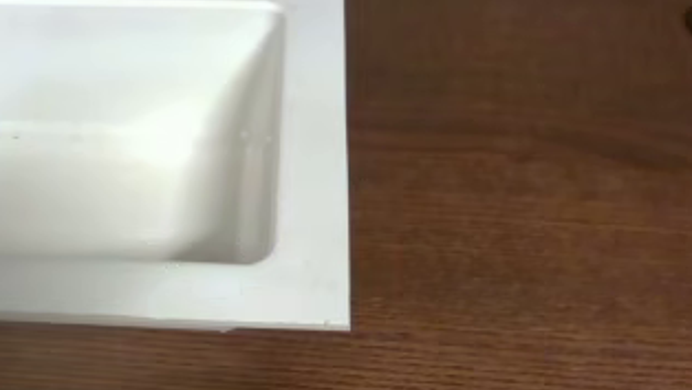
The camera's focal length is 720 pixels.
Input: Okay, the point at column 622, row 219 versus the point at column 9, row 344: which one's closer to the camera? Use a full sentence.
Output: Comparing the point at column 622, row 219 and the point at column 9, row 344, the smaller distance from the camera belongs to the point at column 9, row 344.
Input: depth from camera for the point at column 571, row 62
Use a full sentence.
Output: As far as I can tell, the point at column 571, row 62 is 29.1 cm from the camera.
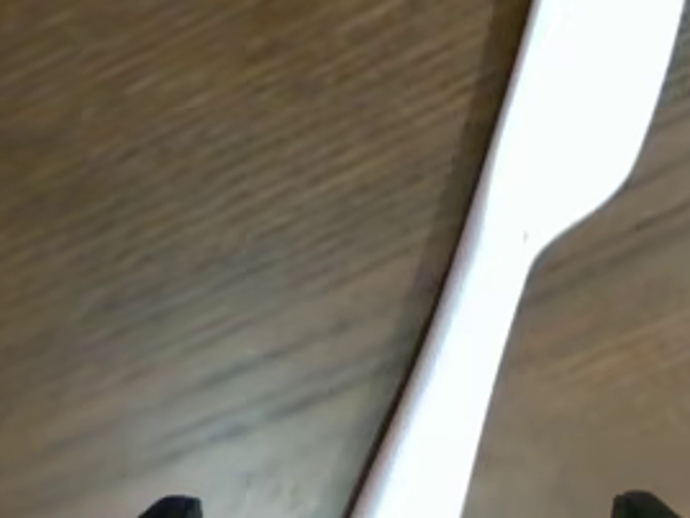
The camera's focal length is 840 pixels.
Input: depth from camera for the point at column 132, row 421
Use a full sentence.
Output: As far as I can tell, the point at column 132, row 421 is 14.9 cm from the camera.
